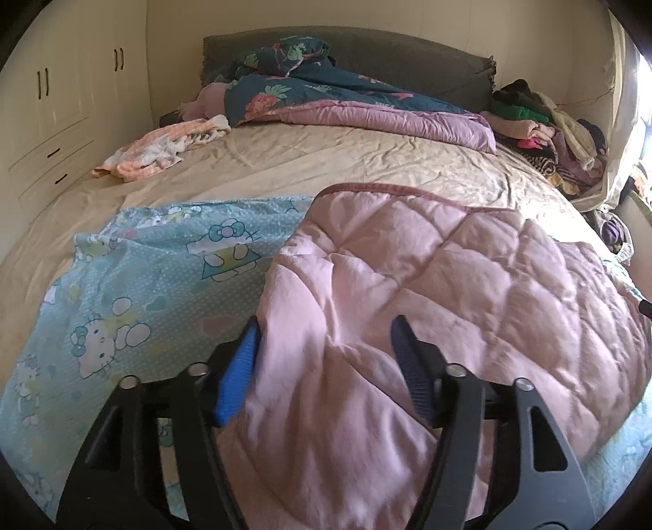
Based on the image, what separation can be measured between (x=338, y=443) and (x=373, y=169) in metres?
0.56

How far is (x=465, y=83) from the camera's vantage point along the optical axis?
1230 mm

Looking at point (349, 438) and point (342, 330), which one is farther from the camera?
point (342, 330)

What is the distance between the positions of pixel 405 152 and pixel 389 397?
738 millimetres

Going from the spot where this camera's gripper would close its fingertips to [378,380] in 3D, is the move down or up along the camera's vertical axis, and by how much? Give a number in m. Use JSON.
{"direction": "down", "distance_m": 0.020}

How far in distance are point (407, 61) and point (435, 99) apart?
2.047ft

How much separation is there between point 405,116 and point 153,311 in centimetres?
102.5

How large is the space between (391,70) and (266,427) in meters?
1.82

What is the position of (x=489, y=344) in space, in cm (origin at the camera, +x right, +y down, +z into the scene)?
(9.2, 4.8, 11.5)

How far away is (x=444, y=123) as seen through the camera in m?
0.86

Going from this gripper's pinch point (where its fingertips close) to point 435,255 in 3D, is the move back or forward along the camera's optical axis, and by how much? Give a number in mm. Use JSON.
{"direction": "forward", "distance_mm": 53}

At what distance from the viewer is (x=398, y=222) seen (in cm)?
20.8

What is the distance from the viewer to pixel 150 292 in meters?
0.24

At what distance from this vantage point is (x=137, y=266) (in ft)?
0.86

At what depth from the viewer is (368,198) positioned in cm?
23.0

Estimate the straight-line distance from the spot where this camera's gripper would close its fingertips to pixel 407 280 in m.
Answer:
0.07

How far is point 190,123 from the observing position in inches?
28.48

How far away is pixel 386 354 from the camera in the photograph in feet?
0.38

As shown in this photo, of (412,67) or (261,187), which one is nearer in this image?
(261,187)

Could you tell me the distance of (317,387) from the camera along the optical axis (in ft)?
0.32

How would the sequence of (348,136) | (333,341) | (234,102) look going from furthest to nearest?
(234,102), (348,136), (333,341)

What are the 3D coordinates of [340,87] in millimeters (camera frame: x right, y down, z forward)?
(63, -780, 944)

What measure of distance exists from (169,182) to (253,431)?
1.911ft

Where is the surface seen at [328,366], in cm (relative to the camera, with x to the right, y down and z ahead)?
(0.1, 4.9, 10.7)

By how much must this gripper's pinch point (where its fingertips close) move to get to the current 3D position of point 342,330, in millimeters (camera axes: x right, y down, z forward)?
(9, 4, 4)

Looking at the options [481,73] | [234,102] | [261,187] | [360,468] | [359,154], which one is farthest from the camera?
[481,73]
